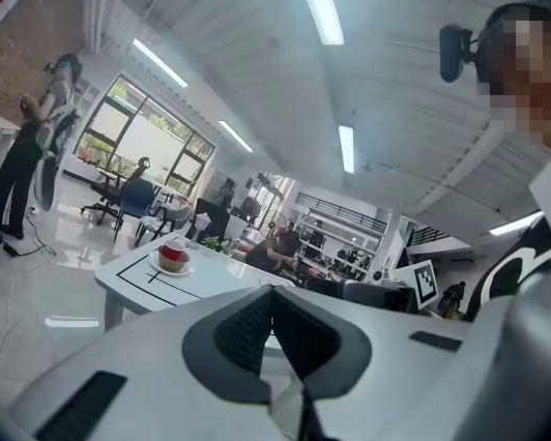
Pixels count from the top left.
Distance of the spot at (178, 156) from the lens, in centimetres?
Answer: 392.5 centimetres
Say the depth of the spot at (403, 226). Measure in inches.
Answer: 252.1 inches
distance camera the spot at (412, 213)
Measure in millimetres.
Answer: 3126 millimetres
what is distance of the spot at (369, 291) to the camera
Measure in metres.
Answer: 0.173 metres
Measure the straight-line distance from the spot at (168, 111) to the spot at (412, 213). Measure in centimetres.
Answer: 677.2 centimetres
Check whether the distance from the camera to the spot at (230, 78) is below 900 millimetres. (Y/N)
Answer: N
